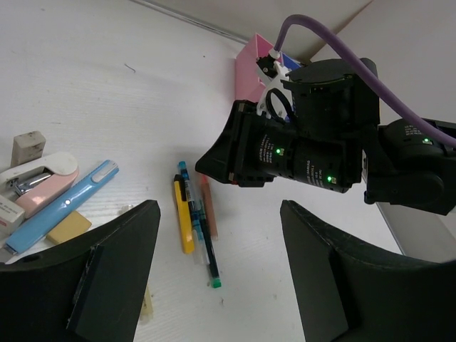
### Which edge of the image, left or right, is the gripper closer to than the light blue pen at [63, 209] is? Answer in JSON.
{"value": "right"}

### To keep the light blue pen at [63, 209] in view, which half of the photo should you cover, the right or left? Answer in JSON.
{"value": "right"}

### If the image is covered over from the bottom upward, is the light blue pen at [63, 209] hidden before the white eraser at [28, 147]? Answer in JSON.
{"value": "yes"}

